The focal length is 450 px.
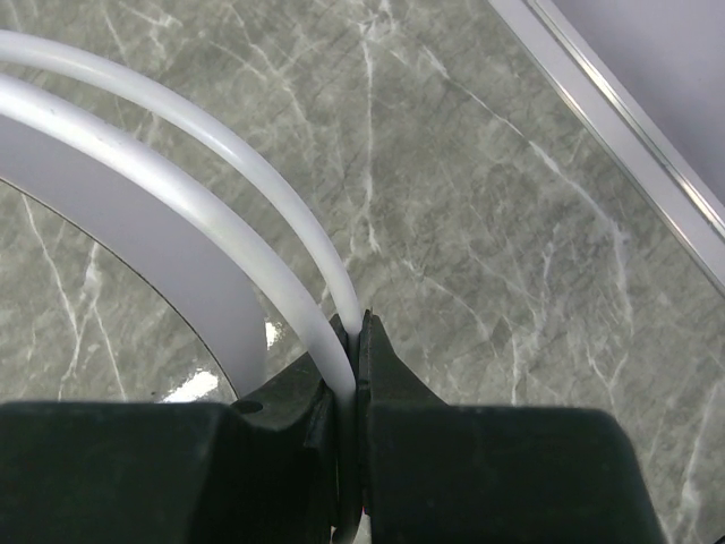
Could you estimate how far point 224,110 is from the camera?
344 millimetres

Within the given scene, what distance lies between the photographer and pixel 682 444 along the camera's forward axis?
0.32 meters

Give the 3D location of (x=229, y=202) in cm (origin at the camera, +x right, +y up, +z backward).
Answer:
(-10.8, 5.1, -34.0)

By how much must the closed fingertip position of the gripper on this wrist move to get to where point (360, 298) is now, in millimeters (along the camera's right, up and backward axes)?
(-2, -3, -185)

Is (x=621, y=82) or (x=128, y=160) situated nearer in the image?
(x=128, y=160)

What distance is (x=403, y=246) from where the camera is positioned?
33.5 centimetres

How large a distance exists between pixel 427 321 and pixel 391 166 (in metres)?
0.12

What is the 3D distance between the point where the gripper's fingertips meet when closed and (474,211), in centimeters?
21.3

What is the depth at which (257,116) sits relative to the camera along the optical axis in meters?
0.34

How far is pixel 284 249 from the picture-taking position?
33.8 centimetres

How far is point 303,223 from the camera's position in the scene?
110 millimetres

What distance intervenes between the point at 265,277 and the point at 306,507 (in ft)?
0.12

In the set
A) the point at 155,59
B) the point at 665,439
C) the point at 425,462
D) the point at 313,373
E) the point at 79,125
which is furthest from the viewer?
the point at 155,59

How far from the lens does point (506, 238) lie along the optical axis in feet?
1.09

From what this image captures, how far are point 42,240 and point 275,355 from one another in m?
0.20

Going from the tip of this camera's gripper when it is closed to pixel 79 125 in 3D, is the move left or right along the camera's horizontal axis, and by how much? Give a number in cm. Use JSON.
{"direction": "left", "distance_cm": 4.1}

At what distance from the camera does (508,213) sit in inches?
13.16

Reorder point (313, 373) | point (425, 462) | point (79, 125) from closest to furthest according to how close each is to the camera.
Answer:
point (425, 462) < point (79, 125) < point (313, 373)

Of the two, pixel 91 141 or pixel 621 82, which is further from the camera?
pixel 621 82

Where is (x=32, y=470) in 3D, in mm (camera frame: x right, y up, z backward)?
(-24, -14, -31)

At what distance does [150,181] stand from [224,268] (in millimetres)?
40

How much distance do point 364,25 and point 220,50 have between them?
0.11 metres

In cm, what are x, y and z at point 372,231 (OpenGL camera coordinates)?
(0.1, 2.8, -33.6)

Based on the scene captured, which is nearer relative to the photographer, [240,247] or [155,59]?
[240,247]

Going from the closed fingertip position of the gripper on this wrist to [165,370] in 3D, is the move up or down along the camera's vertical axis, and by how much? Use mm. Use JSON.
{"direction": "down", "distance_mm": 57}

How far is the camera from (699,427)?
0.32 m

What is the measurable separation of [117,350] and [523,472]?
37.1cm
